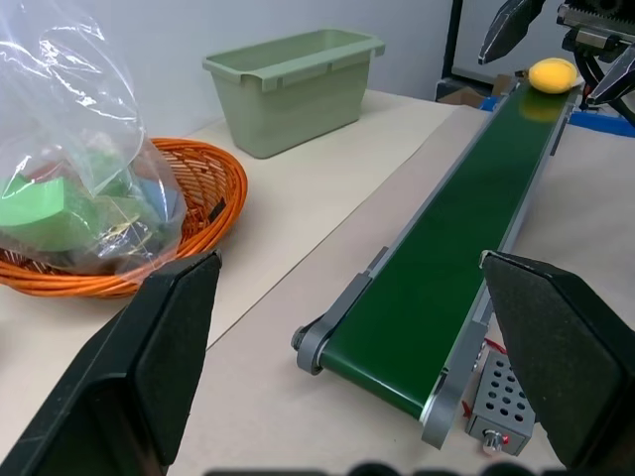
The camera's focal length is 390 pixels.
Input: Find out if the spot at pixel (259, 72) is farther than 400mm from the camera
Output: yes
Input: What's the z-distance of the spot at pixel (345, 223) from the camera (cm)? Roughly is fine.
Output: Roughly 49cm.
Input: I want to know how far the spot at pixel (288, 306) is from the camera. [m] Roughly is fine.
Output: Depth: 0.39m.
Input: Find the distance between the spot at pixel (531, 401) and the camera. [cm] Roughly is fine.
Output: 8cm or so.
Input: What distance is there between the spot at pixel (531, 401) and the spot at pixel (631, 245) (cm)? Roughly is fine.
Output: Just about 46cm.
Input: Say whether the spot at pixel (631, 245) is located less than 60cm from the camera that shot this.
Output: yes
